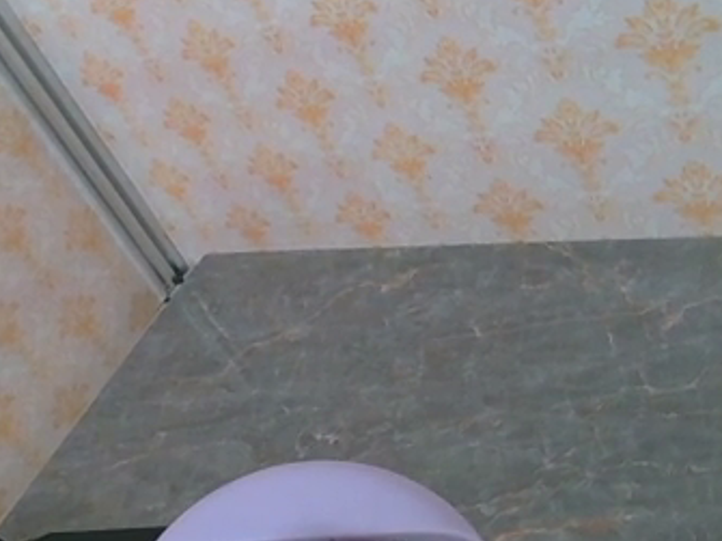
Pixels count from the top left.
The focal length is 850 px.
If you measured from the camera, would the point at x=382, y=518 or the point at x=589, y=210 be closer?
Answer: point at x=382, y=518
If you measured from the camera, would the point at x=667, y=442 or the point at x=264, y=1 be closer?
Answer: point at x=667, y=442
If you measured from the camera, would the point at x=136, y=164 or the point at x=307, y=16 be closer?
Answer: point at x=307, y=16
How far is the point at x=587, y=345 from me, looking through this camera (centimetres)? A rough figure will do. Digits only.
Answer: 60
